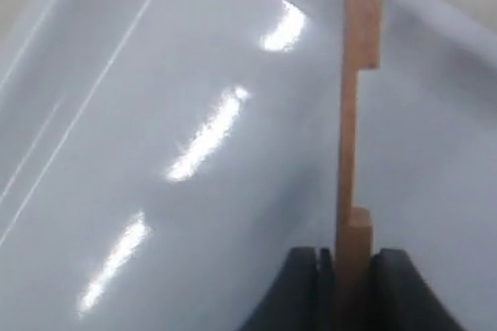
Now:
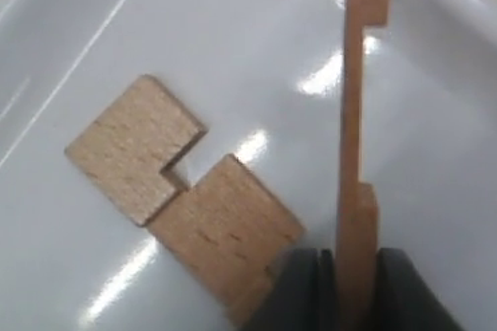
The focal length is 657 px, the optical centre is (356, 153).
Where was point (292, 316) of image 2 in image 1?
on the gripper
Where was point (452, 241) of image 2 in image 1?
[439, 221]
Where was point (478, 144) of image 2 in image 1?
[455, 131]
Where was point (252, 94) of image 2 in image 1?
[242, 106]
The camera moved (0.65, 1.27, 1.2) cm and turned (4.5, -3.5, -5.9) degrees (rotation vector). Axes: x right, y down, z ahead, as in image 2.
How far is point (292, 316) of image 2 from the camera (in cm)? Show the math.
Same point in image 1: it moves with the camera, so can't triangulate
Estimated depth: about 8.9 cm
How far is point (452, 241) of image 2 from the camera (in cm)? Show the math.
Same point in image 1: (439, 221)
Lens distortion: small
With the camera's turn undone = (439, 221) rotated by (-4.5, 3.5, 5.9) degrees = (471, 285)
Parallax in y = 285 - 241 = 44 px
Pixels from centre = 285 - 153 = 132 px
Depth = (focal length * move down - pixels from centre * move ahead) / parallax = (657 * 1.27 - 132 * 1.2) / 44 = (834.39 - 158.4) / 44 = 675.99 / 44 = 15.4 cm
